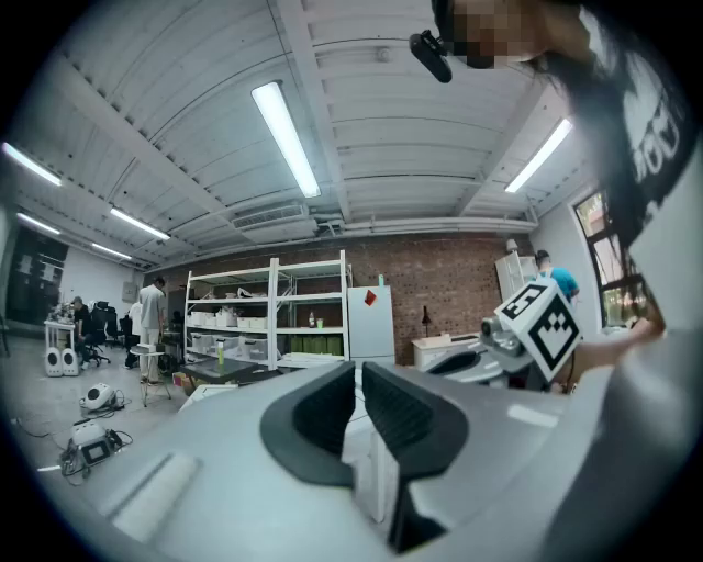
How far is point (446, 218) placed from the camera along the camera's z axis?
2.395 m

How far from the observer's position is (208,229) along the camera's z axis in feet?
9.044

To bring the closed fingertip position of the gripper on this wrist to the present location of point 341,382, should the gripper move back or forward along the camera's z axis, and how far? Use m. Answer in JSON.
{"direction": "back", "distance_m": 0.032}

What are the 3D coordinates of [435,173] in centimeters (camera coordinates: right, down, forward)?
(110.9, -148.5, 192.6)

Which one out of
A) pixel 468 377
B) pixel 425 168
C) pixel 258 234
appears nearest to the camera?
pixel 468 377

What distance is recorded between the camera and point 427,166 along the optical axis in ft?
5.944

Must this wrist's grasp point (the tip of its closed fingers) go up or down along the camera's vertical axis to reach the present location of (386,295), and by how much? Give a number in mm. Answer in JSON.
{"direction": "down", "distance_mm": 129}

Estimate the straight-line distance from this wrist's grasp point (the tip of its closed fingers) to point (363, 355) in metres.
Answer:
2.000

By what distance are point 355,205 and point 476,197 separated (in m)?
1.917

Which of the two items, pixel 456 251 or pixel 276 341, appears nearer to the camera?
pixel 276 341

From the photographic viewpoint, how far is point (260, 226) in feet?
8.188

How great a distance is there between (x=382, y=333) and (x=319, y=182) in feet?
7.164

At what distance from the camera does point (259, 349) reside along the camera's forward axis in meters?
1.983

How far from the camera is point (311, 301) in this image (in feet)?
8.555

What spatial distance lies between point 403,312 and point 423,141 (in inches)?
93.09

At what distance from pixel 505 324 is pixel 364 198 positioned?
267.5 centimetres

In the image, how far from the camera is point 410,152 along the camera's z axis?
162.3 cm

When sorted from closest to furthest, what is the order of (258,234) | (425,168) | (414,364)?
(425,168) → (414,364) → (258,234)

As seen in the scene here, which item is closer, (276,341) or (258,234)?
(276,341)

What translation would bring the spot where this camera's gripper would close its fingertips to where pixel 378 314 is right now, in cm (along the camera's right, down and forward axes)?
(27.8, 35.6, 189.0)

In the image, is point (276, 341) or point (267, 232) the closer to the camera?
point (276, 341)

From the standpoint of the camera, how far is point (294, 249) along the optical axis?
3035 mm

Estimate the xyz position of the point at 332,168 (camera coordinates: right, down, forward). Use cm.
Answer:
(-25.5, -126.7, 164.3)

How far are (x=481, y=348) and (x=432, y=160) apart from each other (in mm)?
2385

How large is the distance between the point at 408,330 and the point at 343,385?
2676 millimetres

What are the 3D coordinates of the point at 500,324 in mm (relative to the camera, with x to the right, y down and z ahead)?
(163, 49, 148)

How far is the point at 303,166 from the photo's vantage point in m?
1.358
